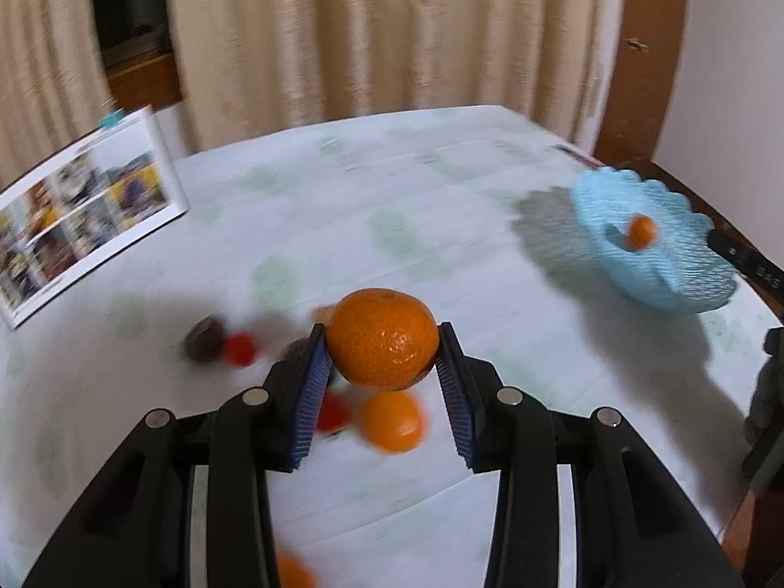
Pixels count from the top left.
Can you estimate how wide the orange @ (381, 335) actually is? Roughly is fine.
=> Looks like 0.04 m.
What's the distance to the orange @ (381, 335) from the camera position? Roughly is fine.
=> About 0.10 m.
